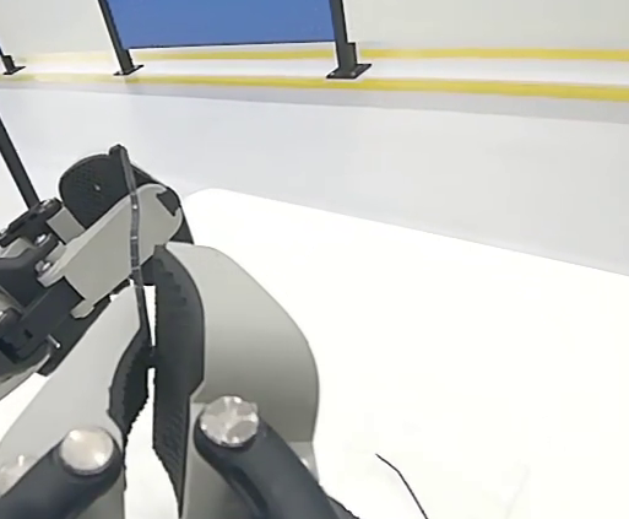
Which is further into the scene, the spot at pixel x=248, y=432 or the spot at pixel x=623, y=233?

spot at pixel x=623, y=233

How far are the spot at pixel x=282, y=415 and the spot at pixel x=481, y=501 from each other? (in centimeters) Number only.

31.7

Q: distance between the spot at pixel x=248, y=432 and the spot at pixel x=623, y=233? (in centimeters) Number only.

162.8

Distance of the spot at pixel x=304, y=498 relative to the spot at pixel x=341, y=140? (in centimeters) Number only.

218.2

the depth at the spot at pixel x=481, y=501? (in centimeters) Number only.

37.9

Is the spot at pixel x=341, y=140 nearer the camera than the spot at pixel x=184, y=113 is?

yes

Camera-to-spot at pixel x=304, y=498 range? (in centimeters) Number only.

8.2

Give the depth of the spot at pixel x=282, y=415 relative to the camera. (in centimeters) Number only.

10.2

